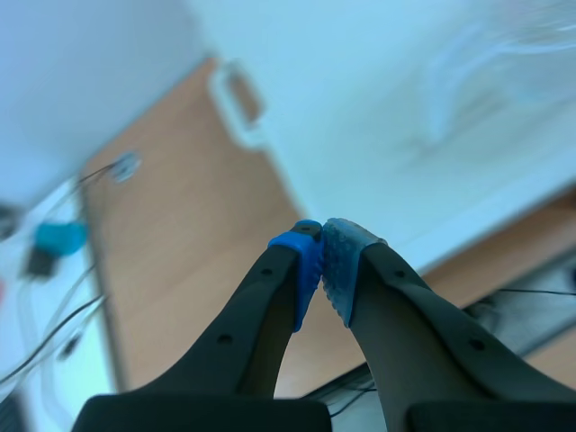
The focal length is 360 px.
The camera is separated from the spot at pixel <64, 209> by 81.6cm.
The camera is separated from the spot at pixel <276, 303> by 8.8cm.
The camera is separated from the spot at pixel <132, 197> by 74.4cm.
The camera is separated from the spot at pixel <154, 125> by 77.7cm.
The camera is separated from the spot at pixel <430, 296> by 8.1cm.
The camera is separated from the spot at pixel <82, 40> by 65.3cm.
